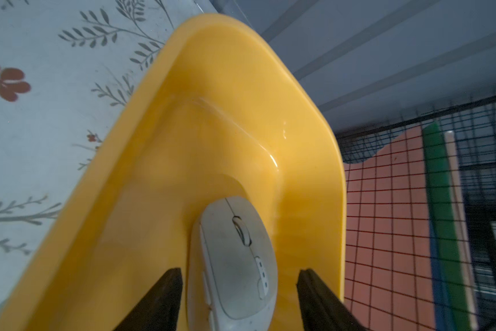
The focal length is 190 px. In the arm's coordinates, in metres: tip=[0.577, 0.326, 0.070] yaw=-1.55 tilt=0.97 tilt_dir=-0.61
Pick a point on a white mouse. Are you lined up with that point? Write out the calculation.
White mouse: at (234, 238)
Where the gripper would land if lowered vertically: (227, 273)
Gap right in the image ≈ 0.005 m
Gap up in the image ≈ 0.017 m
Image right, in the arm's axes = (cos(yaw), sin(yaw)) = (cos(-1.55), sin(-1.55)) = (0.021, -1.000)
Image up, in the arm's axes = (-sin(yaw), cos(yaw)) = (1.000, 0.021)
Move = gap right × image right + gap up × image up = 0.005 × (0.021, -1.000) + 0.017 × (1.000, 0.021) = (0.017, -0.005) m
Target = tip + move = (0.577, 0.326) + (0.017, -0.005) = (0.594, 0.321) m
Distance to move = √(0.017² + (-0.005)²) = 0.018 m
Lined up (within 0.02 m)? 0.018 < 0.02, so yes
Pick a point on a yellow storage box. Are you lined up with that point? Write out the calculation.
Yellow storage box: at (214, 133)
Where the gripper would land if lowered vertically: (227, 273)
Gap right in the image ≈ 0.004 m
Gap up in the image ≈ 0.088 m
Image right, in the arm's axes = (cos(yaw), sin(yaw)) = (cos(-1.55), sin(-1.55)) = (0.021, -1.000)
Image up, in the arm's axes = (-sin(yaw), cos(yaw)) = (1.000, 0.021)
Move = gap right × image right + gap up × image up = 0.004 × (0.021, -1.000) + 0.088 × (1.000, 0.021) = (0.088, -0.002) m
Target = tip + move = (0.577, 0.326) + (0.088, -0.002) = (0.665, 0.324) m
Distance to move = √(0.088² + (-0.002)²) = 0.088 m
Lined up (within 0.02 m)? 0.088 ≥ 0.02, so no
